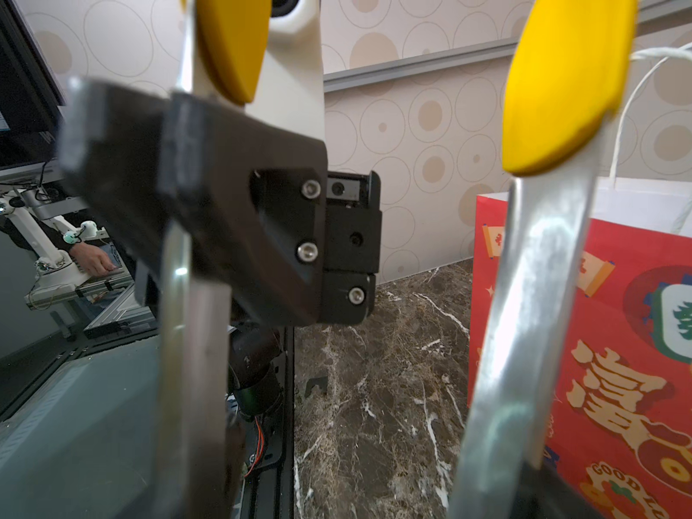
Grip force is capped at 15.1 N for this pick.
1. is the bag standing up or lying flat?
standing upright
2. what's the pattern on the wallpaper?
circles and rings
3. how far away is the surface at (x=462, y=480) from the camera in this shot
6.4 cm
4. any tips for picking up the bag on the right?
Lift it gently by its white cord handle so the paper doesn't tear or crumple.
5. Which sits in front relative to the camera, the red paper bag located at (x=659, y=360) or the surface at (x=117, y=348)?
the red paper bag located at (x=659, y=360)
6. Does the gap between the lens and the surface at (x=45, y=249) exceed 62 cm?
yes
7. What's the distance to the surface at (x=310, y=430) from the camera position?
40.8 cm
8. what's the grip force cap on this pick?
15.1 N
